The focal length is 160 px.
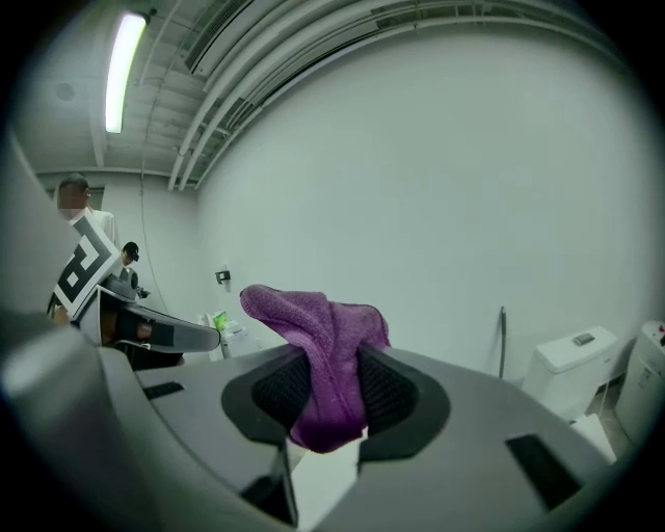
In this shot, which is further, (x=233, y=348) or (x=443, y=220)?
(x=233, y=348)

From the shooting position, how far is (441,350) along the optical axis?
2.068ft

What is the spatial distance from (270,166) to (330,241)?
0.828 meters

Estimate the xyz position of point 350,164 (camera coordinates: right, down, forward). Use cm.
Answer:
(8.9, -55.3, 75.6)

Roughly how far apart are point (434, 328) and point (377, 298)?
1.041 ft

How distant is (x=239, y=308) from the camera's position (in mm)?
1523

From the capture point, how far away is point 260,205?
115.9cm

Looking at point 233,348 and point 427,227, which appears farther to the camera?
point 233,348

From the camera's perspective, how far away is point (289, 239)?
1.028m

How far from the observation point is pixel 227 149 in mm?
1424

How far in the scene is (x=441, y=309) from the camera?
62.3 centimetres

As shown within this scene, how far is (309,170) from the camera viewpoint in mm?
889

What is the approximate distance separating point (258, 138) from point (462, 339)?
2.079 metres

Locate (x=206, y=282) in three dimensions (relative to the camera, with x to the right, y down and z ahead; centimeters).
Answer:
(-198.8, 23.4, 203.3)

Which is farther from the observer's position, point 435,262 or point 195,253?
point 195,253

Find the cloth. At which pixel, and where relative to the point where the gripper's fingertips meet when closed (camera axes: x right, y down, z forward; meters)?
(325, 348), offset (0.001, 0.002, -0.008)

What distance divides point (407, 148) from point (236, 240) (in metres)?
1.577

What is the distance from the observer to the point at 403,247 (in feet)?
2.244
